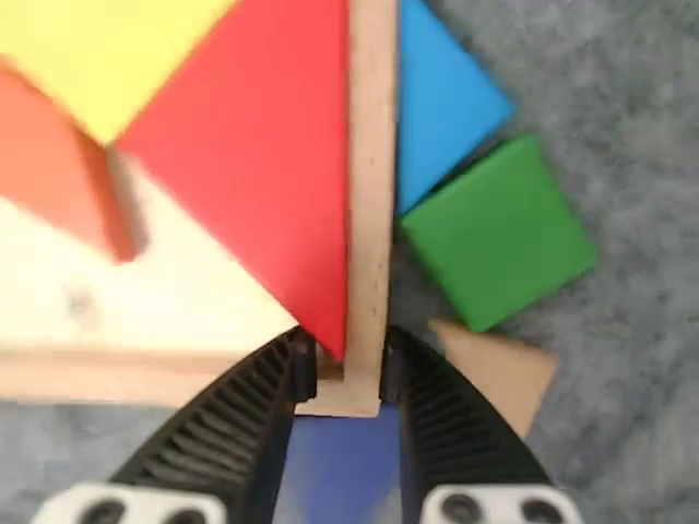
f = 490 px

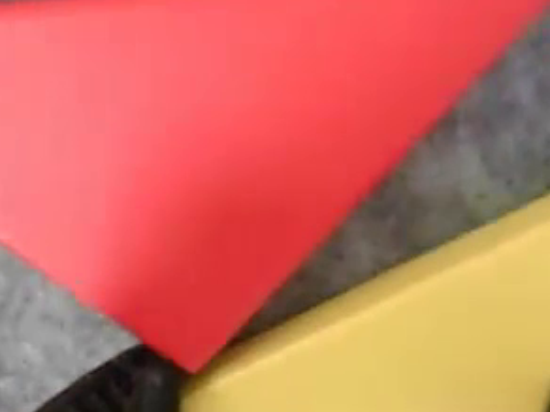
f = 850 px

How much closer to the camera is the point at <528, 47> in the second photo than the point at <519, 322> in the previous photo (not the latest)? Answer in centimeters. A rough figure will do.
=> 3 centimeters
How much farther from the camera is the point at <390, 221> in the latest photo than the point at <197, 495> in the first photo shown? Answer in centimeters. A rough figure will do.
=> 3 centimeters
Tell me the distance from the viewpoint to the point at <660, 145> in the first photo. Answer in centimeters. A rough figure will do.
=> around 12 centimeters
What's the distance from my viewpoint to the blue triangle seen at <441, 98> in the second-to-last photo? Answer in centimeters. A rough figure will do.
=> around 11 centimeters
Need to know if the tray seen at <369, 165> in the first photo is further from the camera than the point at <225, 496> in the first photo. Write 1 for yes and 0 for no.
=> 1
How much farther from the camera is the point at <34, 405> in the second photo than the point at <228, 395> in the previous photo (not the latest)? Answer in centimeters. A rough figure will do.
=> 2 centimeters
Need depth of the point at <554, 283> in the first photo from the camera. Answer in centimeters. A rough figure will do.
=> around 12 centimeters
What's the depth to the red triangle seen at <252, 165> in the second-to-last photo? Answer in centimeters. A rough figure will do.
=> around 11 centimeters
